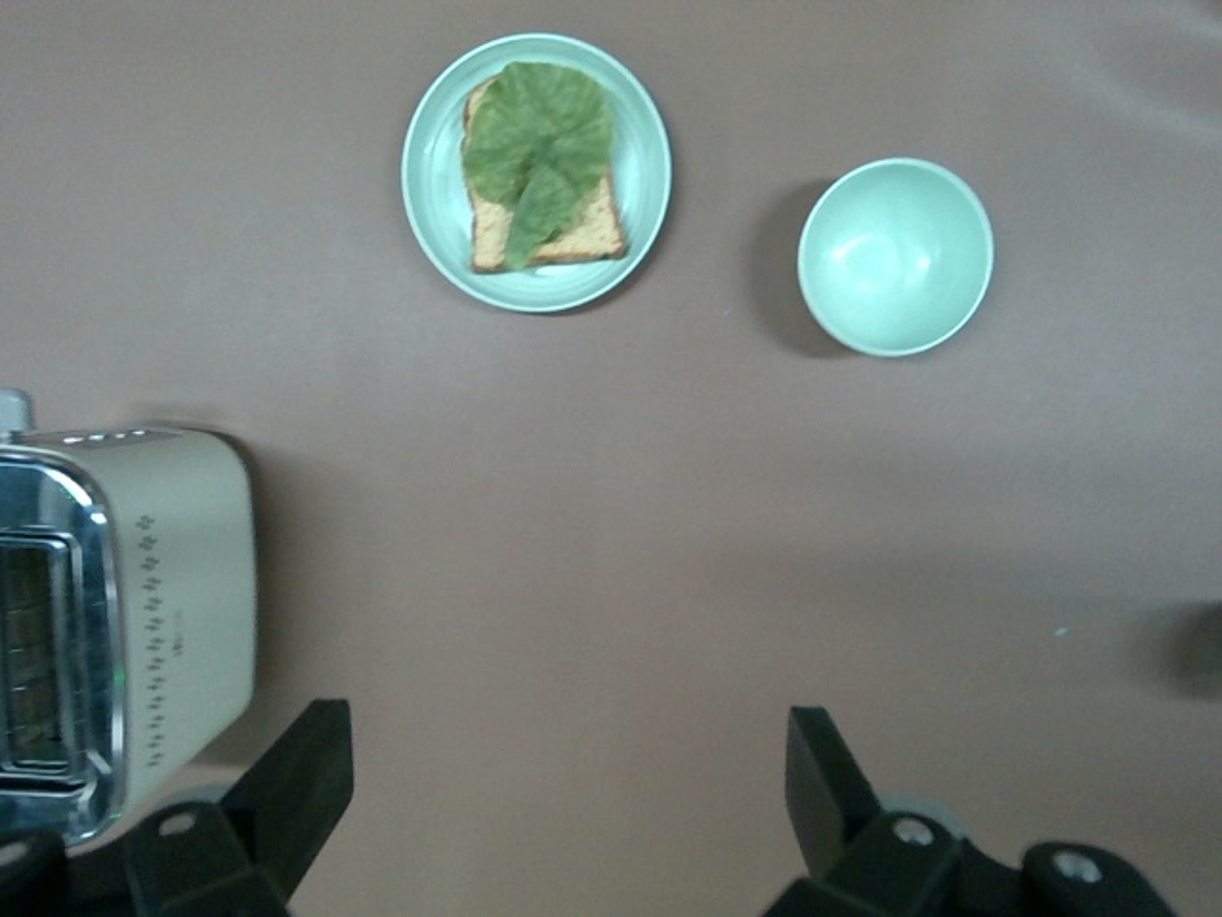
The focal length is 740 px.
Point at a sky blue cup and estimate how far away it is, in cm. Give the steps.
Location: (898, 239)
Opposite edges: (896, 159), (896, 356)
Apparent size = 356 − 159 = 197 px
True size ≈ 13.6 cm
Distance = focal length × true size ÷ apparent size = 740 × 13.6 ÷ 197 = 51.1 cm
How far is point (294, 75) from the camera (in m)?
0.562
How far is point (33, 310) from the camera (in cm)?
59.0
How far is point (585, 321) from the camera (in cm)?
58.0
